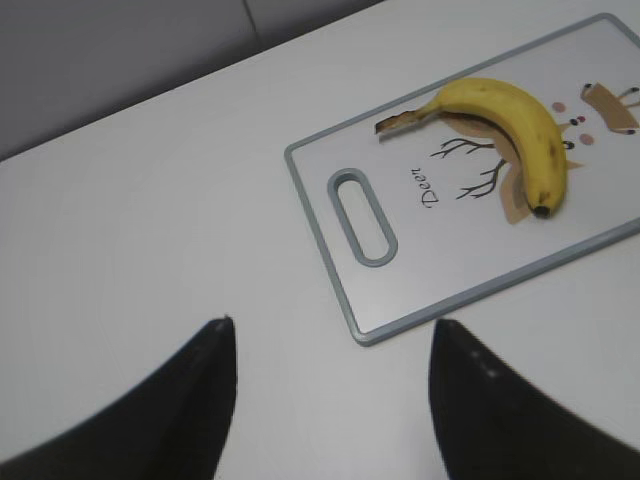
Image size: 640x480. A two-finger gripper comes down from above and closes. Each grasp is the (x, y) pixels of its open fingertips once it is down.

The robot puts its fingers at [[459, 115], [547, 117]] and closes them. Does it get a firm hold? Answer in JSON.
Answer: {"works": false, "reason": "finger_hits_object"}

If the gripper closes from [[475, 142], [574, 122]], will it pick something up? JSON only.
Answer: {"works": true}

